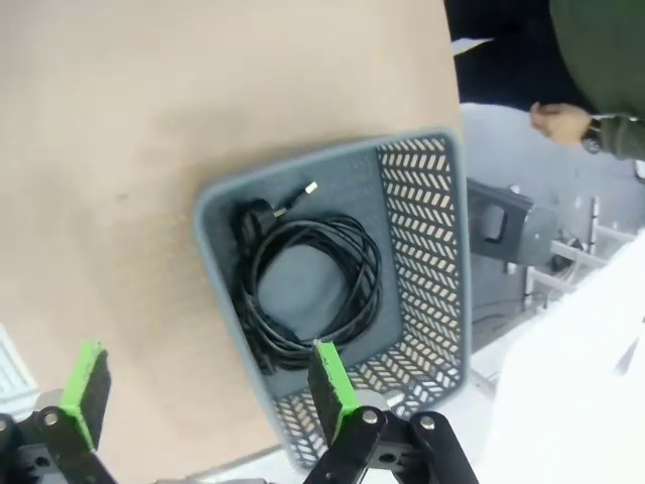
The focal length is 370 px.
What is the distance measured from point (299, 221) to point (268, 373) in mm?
168

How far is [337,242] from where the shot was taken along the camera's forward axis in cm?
37.5

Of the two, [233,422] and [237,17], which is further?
[233,422]

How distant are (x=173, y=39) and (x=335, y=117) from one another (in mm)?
180

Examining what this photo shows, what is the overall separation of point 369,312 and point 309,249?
3.97 inches

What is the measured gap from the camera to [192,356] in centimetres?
39.8

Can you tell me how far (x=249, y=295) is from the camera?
350 millimetres

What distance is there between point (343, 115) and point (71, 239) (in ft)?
0.999

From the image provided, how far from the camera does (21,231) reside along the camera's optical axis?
0.978 feet

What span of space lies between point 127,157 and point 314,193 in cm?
19.1

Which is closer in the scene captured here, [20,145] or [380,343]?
[20,145]

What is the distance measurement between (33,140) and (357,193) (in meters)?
0.343

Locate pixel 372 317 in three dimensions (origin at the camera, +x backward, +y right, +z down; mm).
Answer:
(-410, 63, 72)

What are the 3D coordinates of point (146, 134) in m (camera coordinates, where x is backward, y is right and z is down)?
(-0.321, -0.166, -0.116)

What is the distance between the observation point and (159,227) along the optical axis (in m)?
0.355

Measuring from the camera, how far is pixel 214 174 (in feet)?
1.150

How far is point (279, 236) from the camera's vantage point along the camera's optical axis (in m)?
0.364

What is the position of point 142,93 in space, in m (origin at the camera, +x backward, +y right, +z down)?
(-0.306, -0.168, -0.155)

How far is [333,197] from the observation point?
368 mm

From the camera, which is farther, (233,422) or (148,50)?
(233,422)

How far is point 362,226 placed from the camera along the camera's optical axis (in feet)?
1.257
